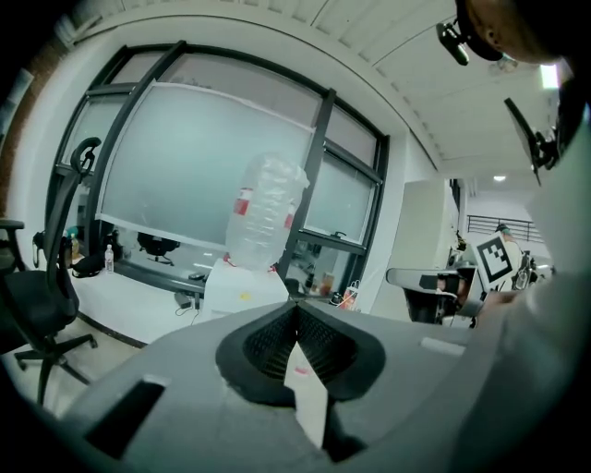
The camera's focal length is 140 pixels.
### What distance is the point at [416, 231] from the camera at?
The point at [416, 231] sits about 101.9 cm away.

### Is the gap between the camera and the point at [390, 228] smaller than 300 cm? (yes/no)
yes

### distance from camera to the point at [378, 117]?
Depth: 124.8 cm.

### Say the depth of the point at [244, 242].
About 47.5 cm.

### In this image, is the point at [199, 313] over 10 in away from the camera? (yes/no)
yes

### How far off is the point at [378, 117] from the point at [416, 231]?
roughly 141.4 cm

